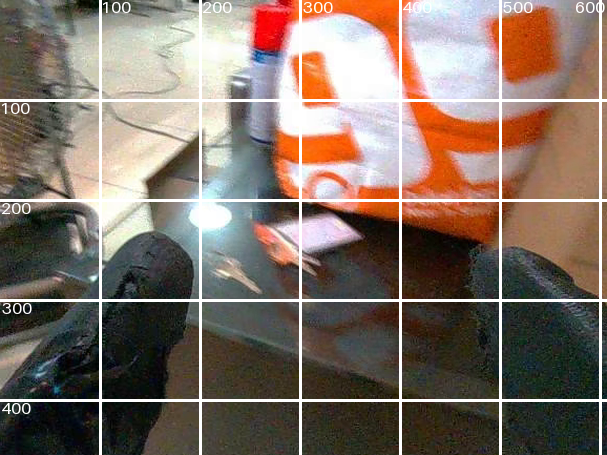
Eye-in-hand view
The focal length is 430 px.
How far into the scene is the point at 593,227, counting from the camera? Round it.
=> roughly 27 centimetres
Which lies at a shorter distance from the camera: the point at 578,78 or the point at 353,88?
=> the point at 578,78
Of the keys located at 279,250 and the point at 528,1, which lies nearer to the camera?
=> the point at 528,1
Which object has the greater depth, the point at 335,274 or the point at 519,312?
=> the point at 335,274
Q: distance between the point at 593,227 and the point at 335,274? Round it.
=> roughly 22 centimetres
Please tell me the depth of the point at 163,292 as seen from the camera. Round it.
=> roughly 8 centimetres
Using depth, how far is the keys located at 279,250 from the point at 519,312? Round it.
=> roughly 37 centimetres
